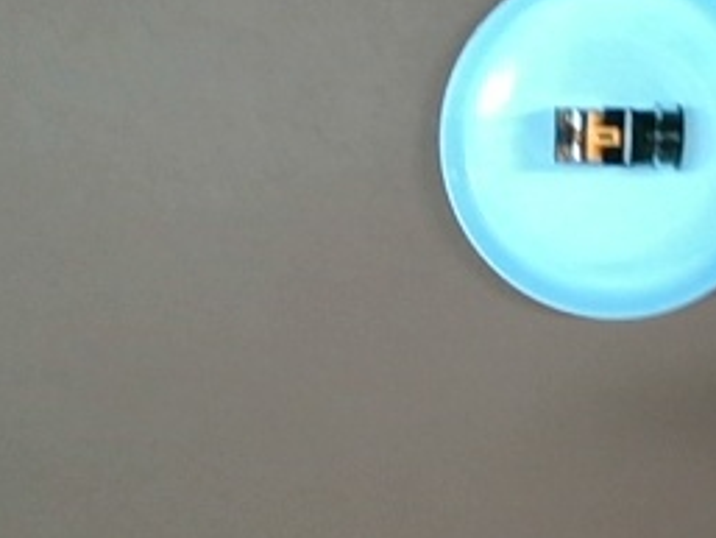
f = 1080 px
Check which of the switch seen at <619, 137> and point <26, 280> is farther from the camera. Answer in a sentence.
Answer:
Between the switch seen at <619, 137> and point <26, 280>, the more distant from the lens is point <26, 280>.
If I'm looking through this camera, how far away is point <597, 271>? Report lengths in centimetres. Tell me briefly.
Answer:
The camera sees point <597, 271> at a depth of 57.8 centimetres.
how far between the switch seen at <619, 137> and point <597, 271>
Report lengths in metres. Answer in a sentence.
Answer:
The distance of the switch seen at <619, 137> from point <597, 271> is about 0.079 metres.
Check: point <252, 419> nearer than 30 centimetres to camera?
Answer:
no
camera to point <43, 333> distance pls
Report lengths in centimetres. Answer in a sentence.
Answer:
The estimated depth of point <43, 333> from the camera is 65.7 centimetres.
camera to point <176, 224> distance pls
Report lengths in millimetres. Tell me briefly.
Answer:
Along the camera's viewing axis, point <176, 224> is 632 millimetres out.
